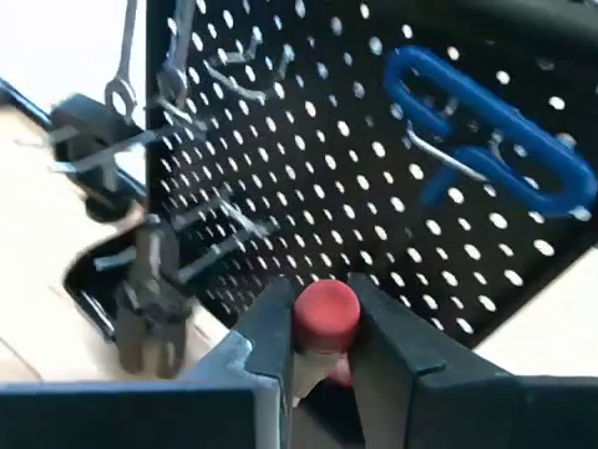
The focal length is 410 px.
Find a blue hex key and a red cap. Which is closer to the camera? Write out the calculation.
Blue hex key: at (556, 156), depth ≈ 15.2 cm
Red cap: at (327, 304), depth ≈ 8.4 cm
Comparison: 8.4 < 15.2
Answer: red cap
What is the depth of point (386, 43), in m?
0.21
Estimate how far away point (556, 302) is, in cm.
65.3
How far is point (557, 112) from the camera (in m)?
0.18
